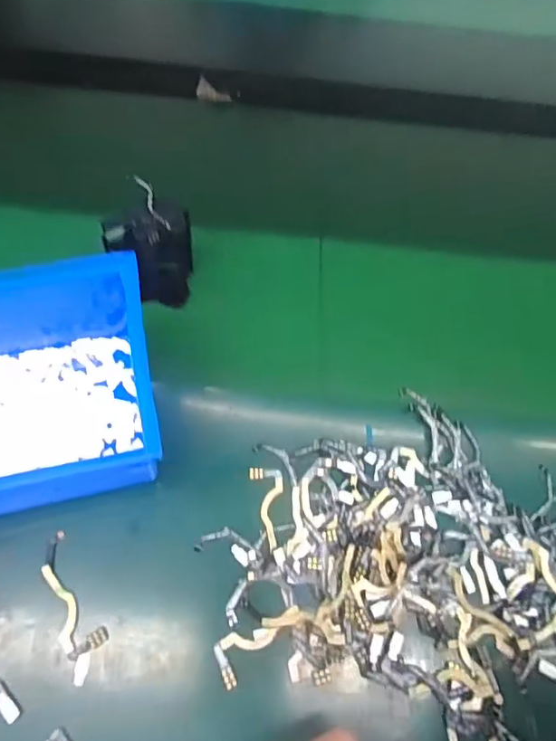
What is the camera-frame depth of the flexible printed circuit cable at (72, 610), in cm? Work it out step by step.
Edge pixels: (59, 531), (81, 686)
Physical size parallel to the image plane ≈ 7.3 cm
Size in pixels = sqrt((81 - 59)^2 + (686 - 531)^2) = 157 px
Focal length ≈ 510 px
Depth = focal length * physical size / size in pixels = 510 * 7.3 / 157 = 23.7 cm
